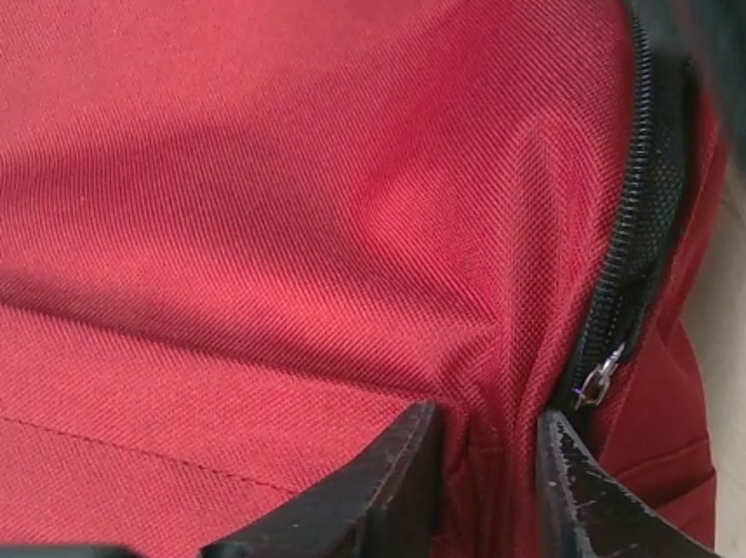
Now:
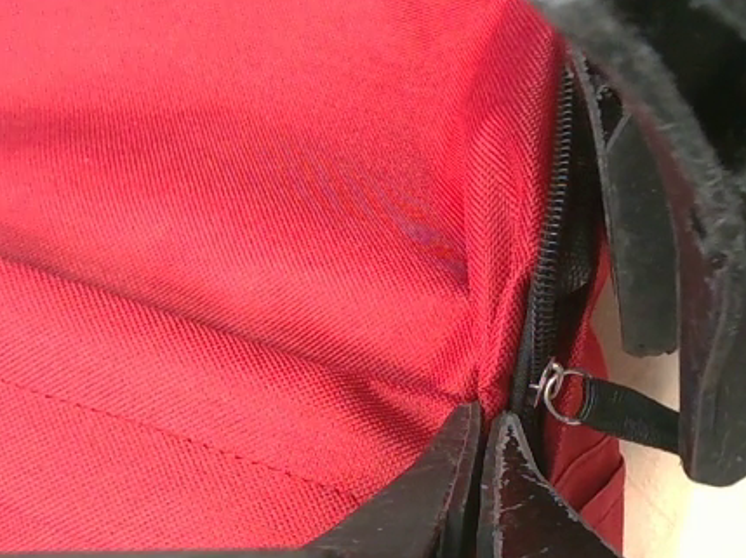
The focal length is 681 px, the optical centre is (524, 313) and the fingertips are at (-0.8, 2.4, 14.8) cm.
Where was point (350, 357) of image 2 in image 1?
[357, 369]
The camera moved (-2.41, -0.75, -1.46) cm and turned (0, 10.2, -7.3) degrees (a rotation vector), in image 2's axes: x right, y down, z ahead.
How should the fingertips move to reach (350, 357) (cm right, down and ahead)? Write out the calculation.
In image 1: (357, 369)
Lens distortion: small
Without the rotation = (357, 369) rotated by (0, -10.2, 7.3) degrees = (215, 341)
Shift in x = 215 − 350 = -135 px
Pixels from centre = 215 − 524 = -309 px
Depth = (focal length × move right − pixels from centre × move ahead) ÷ shift = (681 × (-2.41) − (-309) × (-1.46)) ÷ (-135) = (-1641.21 − 451.14) ÷ (-135) = -2092.35 ÷ (-135) = 15.5 cm
Right of the camera = (x − centre x) × depth ÷ focal length = (350 − 524) × 15.5 ÷ 681 = -4.0 cm
Down from the camera = (y − centre y) × depth ÷ focal length = (357 − 313) × 15.5 ÷ 681 = 1.0 cm
From the fingertips = (right, down, depth) − fingertips = (-4.0, 1.0, 15.5) − (-0.8, 2.4, 14.8) = (-3.2, -1.4, 0.7) cm
Between the fingers? no
